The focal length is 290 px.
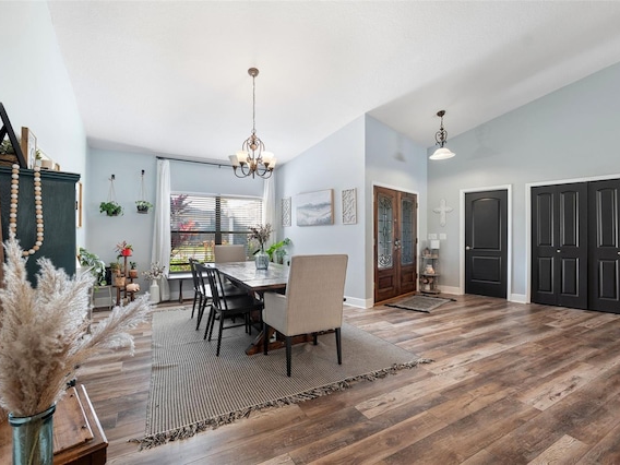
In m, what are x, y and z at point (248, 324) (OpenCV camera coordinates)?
(-0.69, 1.04, 3.33)

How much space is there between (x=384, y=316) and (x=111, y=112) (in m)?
4.68

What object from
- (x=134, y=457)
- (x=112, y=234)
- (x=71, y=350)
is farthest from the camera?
(x=112, y=234)

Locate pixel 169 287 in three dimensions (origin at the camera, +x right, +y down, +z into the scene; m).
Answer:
(-2.54, 1.00, 5.42)

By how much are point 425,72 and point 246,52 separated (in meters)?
2.30

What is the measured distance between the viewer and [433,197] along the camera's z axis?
6079mm

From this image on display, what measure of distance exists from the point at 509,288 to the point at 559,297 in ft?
2.27

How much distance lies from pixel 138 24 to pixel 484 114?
206 inches

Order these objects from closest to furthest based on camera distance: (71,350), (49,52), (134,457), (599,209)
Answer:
(71,350) → (134,457) → (49,52) → (599,209)

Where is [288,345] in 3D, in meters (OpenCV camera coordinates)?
(-0.17, 0.92, 2.41)

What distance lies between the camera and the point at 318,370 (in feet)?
8.29

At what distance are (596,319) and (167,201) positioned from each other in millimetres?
6999

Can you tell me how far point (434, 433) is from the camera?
1719mm

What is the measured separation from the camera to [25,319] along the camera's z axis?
0.60 metres

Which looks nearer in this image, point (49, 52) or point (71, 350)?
point (71, 350)

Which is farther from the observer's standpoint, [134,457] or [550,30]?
[550,30]

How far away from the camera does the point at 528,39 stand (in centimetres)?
349

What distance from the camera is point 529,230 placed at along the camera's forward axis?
494cm

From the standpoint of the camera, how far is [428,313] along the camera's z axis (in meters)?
4.30

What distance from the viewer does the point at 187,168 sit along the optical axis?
5854 millimetres

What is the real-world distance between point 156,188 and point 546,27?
243 inches

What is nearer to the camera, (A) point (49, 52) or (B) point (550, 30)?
(A) point (49, 52)

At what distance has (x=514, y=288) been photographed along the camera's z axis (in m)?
5.08
